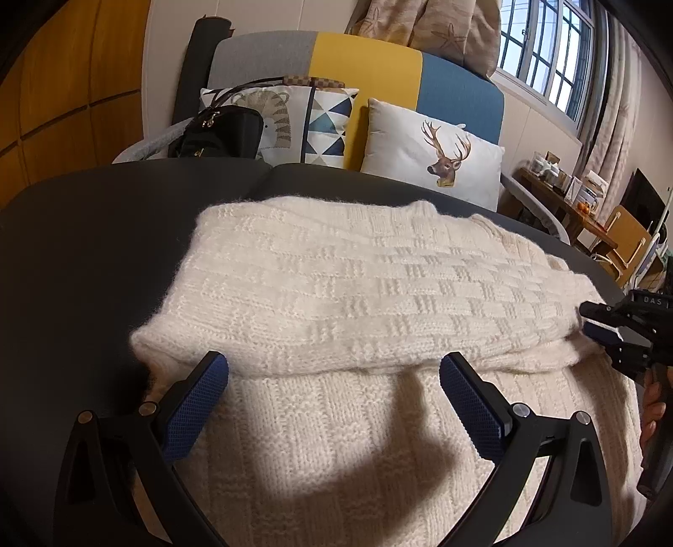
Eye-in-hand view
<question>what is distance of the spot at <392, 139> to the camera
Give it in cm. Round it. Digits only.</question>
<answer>70</answer>
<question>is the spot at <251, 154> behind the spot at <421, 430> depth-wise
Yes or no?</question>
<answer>yes</answer>
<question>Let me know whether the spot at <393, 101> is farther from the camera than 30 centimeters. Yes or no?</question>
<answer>yes</answer>
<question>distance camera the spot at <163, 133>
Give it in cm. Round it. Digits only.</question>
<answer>59</answer>
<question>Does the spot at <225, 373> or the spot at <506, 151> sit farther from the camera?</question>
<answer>spot at <506, 151></answer>
